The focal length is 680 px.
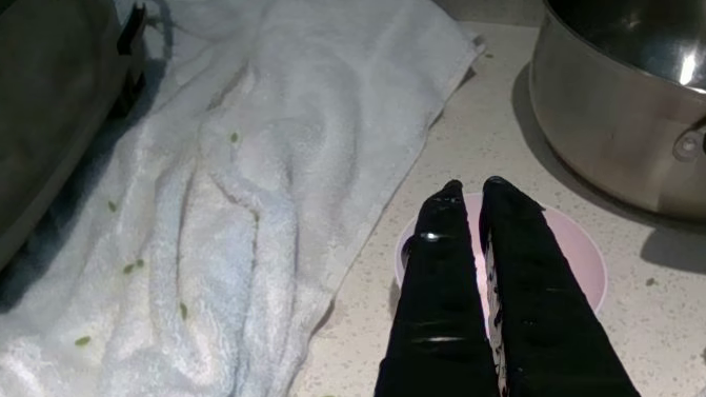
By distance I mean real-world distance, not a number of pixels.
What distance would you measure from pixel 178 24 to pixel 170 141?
0.538ft

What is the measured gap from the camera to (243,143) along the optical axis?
0.471m

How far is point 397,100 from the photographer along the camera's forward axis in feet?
1.712

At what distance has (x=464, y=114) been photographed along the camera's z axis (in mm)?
522

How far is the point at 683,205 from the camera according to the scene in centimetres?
38.6

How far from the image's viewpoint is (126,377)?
0.340 metres

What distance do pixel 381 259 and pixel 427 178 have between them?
8.2cm

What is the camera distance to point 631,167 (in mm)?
393

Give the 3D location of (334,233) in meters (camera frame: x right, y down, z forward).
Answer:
(-0.011, 0.022, 0.429)

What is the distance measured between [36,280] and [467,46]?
35.9 centimetres

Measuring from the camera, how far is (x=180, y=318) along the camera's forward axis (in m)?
0.360

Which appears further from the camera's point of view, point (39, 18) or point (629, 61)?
point (629, 61)

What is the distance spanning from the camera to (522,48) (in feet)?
1.945

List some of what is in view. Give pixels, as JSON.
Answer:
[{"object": "bowl", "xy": [580, 260]}]

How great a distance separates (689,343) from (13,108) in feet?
1.220

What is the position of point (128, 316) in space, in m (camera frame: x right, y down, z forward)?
(-0.117, 0.063, 0.370)

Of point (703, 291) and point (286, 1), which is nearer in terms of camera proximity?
point (703, 291)
